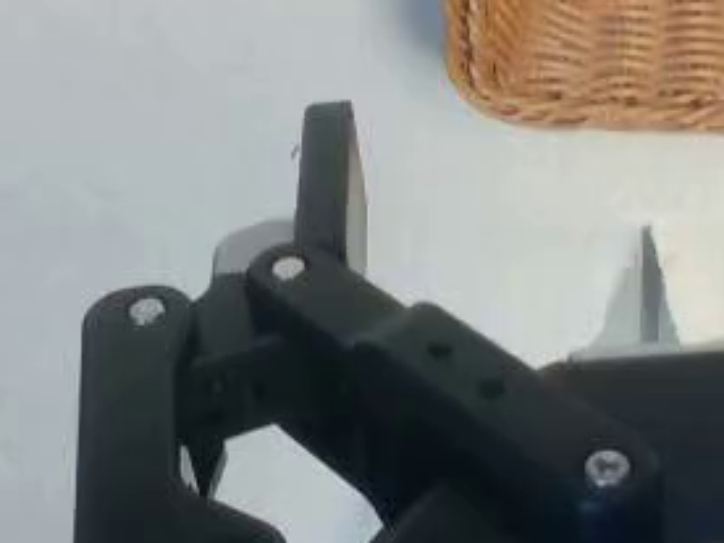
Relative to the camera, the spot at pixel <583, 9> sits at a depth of 598 millimeters.
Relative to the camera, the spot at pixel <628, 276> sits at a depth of 719 millimeters.
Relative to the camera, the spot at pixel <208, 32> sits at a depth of 636 millimeters.
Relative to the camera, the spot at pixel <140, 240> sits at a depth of 713 millimeters.
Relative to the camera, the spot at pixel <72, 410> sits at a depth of 792 millimeters.
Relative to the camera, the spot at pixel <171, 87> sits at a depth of 655 millimeters.
